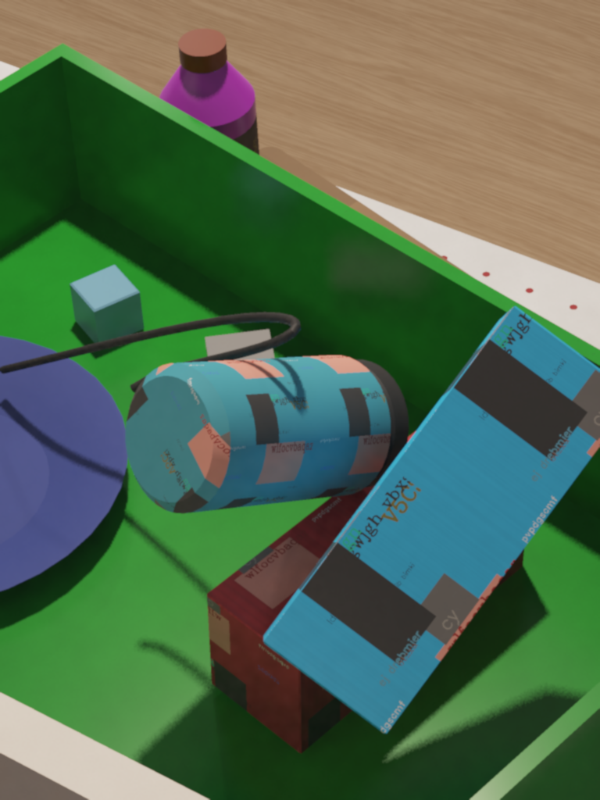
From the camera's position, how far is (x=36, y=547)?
1372 mm

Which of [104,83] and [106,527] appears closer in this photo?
[106,527]

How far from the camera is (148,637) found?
1.336 meters

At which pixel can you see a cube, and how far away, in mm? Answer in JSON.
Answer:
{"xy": [107, 305], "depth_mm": 1492}

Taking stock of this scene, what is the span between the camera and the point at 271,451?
3.926 ft

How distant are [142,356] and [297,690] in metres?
0.336

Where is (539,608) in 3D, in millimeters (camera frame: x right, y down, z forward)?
(133, 116, 1338)

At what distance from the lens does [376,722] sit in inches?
45.25

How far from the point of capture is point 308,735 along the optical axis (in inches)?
49.89

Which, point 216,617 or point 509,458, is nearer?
point 509,458

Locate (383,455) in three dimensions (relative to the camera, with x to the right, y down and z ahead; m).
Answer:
(0.044, 0.029, 1.262)

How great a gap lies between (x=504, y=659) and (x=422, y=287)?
224mm

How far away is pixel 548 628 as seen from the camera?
1327 millimetres

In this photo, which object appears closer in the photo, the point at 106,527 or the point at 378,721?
the point at 378,721

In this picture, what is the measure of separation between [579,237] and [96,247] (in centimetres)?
125.5

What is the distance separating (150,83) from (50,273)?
147.1cm

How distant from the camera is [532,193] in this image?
281.2cm

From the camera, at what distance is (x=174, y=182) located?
1.523 m
